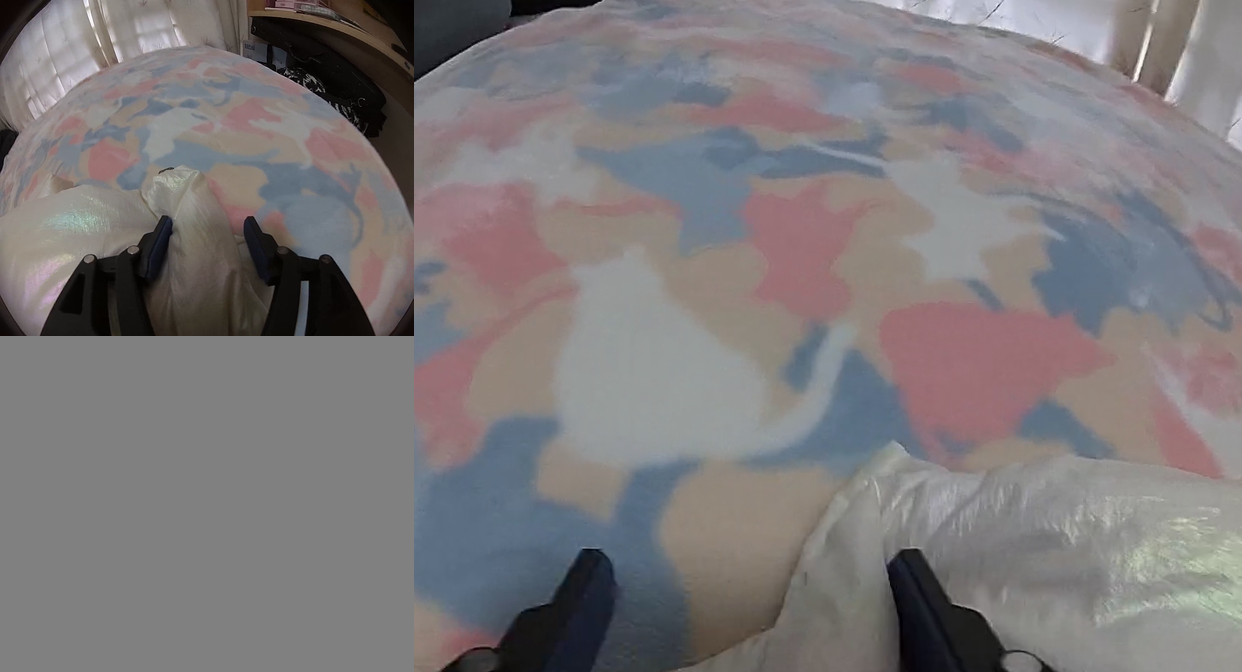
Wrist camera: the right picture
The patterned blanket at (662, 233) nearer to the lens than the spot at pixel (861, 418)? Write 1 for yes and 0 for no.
0
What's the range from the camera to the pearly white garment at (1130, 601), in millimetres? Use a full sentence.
The estimated depth of the pearly white garment at (1130, 601) from the camera is 117 millimetres.
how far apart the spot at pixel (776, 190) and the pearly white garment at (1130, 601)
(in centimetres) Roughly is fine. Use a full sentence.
The estimated distance from the pearly white garment at (1130, 601) to the spot at pixel (776, 190) is 25 centimetres.
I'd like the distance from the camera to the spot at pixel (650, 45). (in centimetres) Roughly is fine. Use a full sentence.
From where the picture was taken, the spot at pixel (650, 45) is about 44 centimetres away.
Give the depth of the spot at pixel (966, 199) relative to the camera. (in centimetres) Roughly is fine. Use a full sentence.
The spot at pixel (966, 199) is at a depth of 30 centimetres.
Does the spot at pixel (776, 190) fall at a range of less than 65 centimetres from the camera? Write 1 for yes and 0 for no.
1
